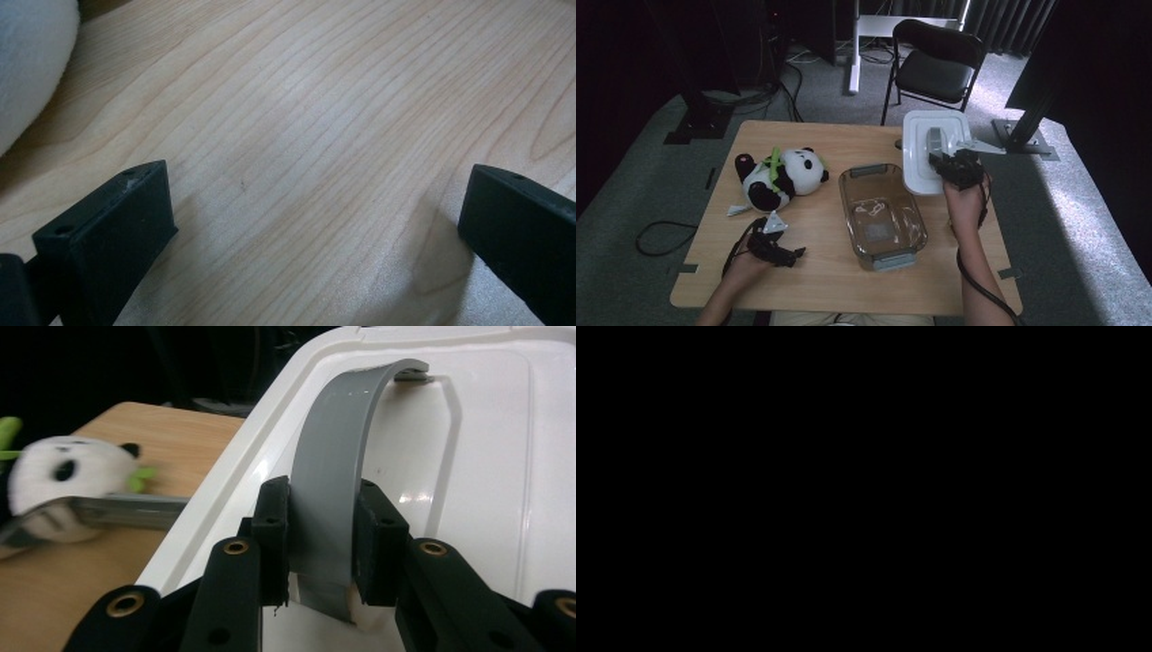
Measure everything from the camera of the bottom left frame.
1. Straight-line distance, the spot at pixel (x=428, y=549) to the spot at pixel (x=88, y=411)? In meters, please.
Roughly 1.261 meters.
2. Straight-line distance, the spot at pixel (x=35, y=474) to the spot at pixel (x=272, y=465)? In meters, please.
Roughly 0.272 meters.
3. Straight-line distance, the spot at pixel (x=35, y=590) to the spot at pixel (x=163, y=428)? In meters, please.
Roughly 0.311 meters.
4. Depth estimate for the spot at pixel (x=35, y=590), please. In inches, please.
Approximately 12.8 inches.
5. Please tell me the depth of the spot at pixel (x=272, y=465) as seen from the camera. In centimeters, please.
That's 19.8 centimeters.
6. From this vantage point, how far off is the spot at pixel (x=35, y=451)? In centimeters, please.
That's 31.4 centimeters.
